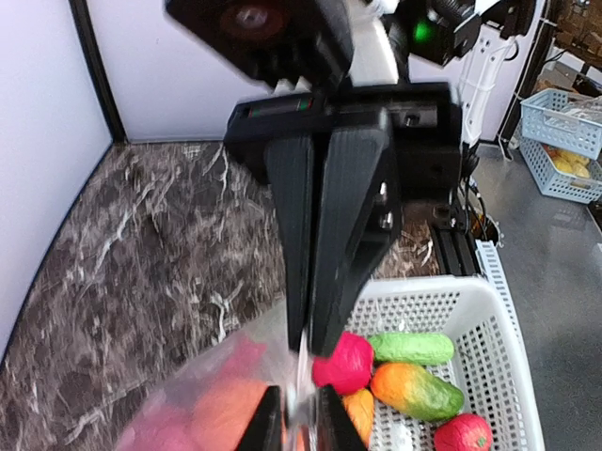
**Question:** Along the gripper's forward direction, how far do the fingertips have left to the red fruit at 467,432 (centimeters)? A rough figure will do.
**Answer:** 9

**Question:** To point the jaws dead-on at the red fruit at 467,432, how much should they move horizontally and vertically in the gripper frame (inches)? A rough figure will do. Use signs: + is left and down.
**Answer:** (-7, 9)

